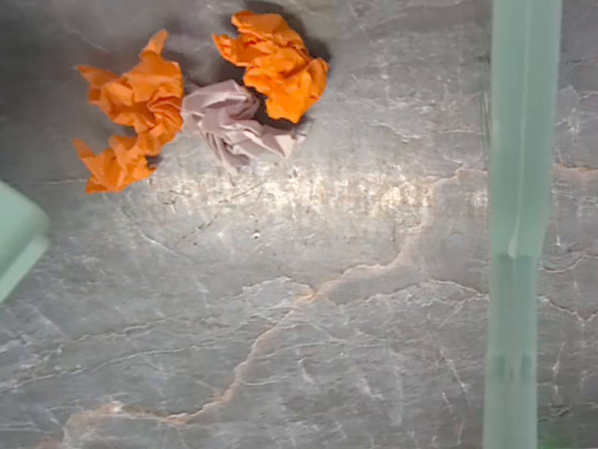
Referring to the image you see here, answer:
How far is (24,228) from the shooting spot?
19.8cm

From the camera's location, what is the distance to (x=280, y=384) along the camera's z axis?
11.00 inches

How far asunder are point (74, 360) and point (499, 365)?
0.787ft

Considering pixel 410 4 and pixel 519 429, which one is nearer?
pixel 519 429

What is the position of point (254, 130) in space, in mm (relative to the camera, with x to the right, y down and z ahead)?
(-12, -29, 215)

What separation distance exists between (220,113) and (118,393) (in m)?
0.134

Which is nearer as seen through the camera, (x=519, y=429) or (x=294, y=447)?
(x=519, y=429)

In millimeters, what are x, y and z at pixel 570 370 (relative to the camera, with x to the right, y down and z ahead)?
(123, 64, 256)

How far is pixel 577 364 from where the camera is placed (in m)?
0.254

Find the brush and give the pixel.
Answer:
(528,64)

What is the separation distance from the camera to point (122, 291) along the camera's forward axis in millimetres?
270

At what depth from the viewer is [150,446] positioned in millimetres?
304

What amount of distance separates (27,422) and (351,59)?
0.201m

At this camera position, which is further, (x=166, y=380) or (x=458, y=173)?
(x=166, y=380)

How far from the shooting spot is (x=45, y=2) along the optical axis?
0.225m

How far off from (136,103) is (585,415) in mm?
225

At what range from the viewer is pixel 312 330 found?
0.870ft

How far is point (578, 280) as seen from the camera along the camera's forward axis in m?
0.236
